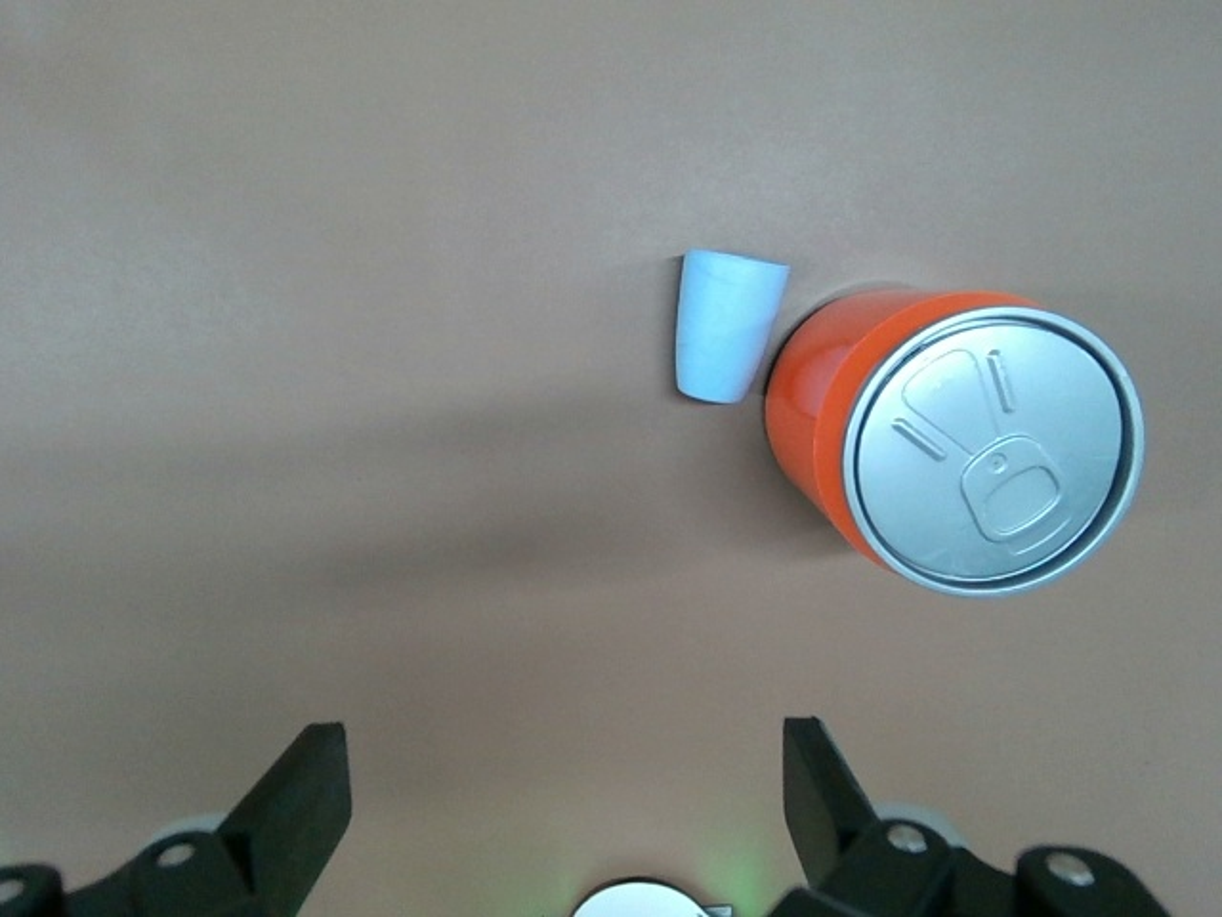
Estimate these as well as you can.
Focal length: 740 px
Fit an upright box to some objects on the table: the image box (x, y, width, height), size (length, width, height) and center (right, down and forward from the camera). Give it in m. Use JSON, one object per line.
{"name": "light blue cup", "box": [676, 250, 113, 153], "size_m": [0.106, 0.072, 0.060], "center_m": [0.082, -0.099, 0.562]}

